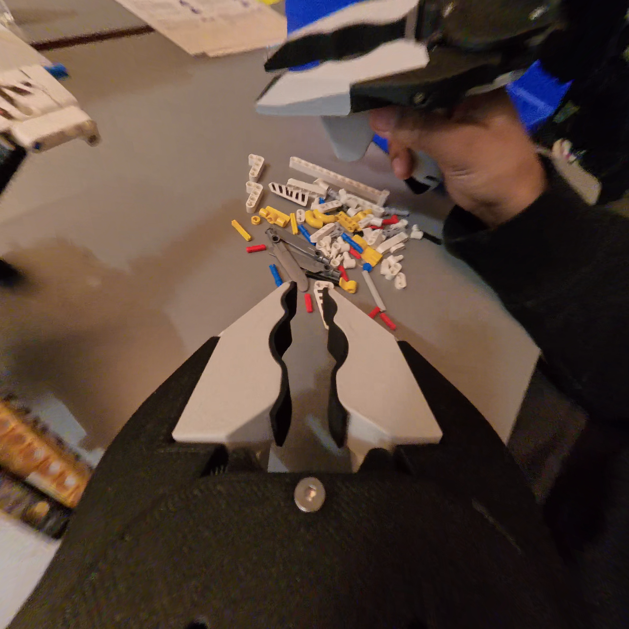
- Compute the norm of the vector from the spot at (110, 266) to the spot at (618, 562). Report lengths in inches. Number only.
= 15.1
- What's nearer the camera in this picture, the spot at (312, 269) or the spot at (443, 627)?
= spot at (443, 627)
- distance the spot at (312, 269) and the spot at (626, 502)
Report lengths in inches. Number only.
= 10.9
- Which has the larger distance to the camera, the spot at (612, 59) or the spot at (626, 502)?
= spot at (612, 59)
- Quick one: the spot at (355, 173) nearer the lens than the spot at (110, 266)?
= no
